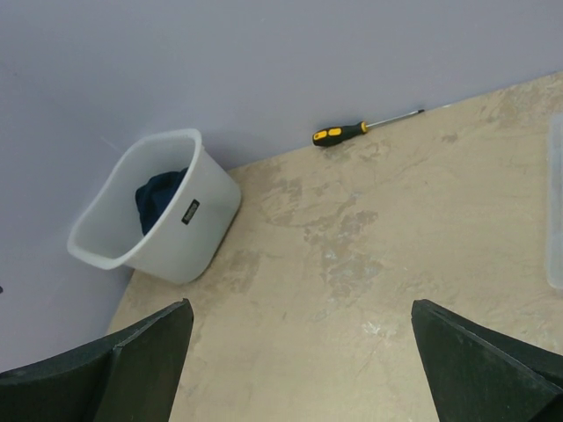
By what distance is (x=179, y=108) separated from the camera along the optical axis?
0.749m

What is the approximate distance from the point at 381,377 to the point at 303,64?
450 mm

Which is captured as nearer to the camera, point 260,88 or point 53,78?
point 260,88

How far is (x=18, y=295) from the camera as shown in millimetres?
742

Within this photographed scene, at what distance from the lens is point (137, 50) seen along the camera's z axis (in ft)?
2.138

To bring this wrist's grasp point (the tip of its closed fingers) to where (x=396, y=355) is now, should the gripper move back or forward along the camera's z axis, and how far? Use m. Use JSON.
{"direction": "forward", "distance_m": 0.267}

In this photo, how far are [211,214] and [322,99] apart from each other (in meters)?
0.279

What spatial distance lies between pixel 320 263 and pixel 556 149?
0.327m

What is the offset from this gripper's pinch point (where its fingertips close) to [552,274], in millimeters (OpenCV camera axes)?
(254, 24, 201)

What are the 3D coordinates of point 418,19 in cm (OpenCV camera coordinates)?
(17.4, -24.4, 47.4)

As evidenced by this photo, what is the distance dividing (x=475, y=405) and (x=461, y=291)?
352 mm

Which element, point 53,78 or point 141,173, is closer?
point 53,78

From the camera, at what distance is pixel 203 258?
0.700 m

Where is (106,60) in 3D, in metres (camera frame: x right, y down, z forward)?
(-0.305, -0.265, 0.690)

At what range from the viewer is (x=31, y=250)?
768 mm

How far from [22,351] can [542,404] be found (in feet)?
2.892

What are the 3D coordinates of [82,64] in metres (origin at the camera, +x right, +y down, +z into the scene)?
(-0.360, -0.265, 0.715)

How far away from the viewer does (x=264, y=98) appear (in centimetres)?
66.6

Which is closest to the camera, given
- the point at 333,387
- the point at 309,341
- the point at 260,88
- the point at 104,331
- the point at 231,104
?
the point at 333,387

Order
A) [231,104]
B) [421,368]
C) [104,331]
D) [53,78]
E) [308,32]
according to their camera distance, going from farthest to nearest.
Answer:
[104,331], [53,78], [231,104], [308,32], [421,368]

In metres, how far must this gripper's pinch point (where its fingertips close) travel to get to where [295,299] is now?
0.411

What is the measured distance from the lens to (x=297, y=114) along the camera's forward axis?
677mm

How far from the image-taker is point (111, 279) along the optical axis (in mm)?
874

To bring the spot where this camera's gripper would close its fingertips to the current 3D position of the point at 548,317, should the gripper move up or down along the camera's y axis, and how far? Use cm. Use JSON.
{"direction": "down", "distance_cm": 6.3}

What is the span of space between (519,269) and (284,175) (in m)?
0.441

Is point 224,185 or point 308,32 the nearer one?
point 308,32

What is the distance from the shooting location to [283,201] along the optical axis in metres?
0.685
